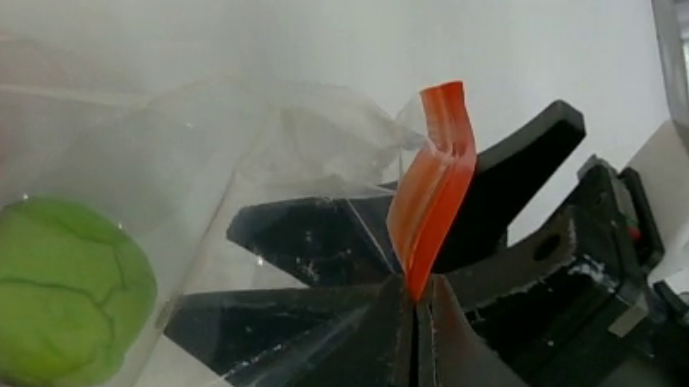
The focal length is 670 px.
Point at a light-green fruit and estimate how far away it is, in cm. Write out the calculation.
Pixel: (47, 307)
Endpoints: (2, 381), (101, 215)
Size in pixels = √((101 − 2)² + (381 − 215)²) = 193 px
Physical size ≈ 6.4 cm
Depth = focal length × physical size / size in pixels = 670 × 6.4 / 193 = 22.2 cm
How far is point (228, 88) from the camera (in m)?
0.338
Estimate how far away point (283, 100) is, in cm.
35.8
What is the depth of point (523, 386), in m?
0.085
